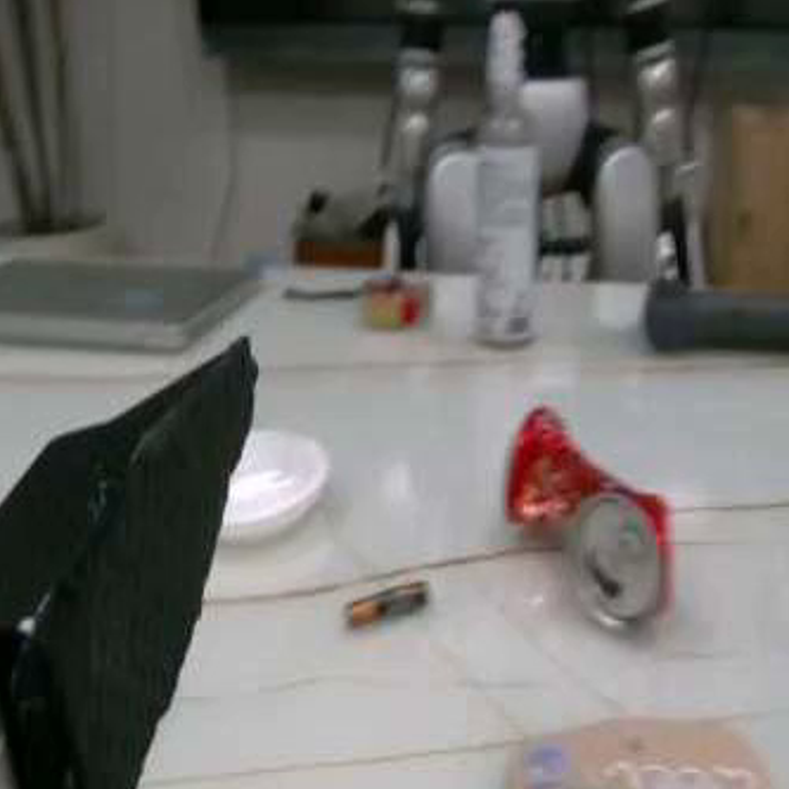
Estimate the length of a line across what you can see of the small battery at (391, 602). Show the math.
True span: about 4.3 cm
Edges: (346, 616), (430, 591)
Span in pixels = sqrt((430 - 346)^2 + (616 - 591)^2) = 88 px
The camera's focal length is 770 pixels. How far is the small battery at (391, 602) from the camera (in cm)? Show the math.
Distance = focal length * true span / span in pixels = 770 * 4.3 / 88 = 37.6 cm
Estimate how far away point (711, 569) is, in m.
0.425
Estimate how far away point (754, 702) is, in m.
0.345
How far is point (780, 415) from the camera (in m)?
0.586
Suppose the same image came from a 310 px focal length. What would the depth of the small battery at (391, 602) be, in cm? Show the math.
Distance = focal length * true span / span in pixels = 310 * 4.3 / 88 = 15.1 cm
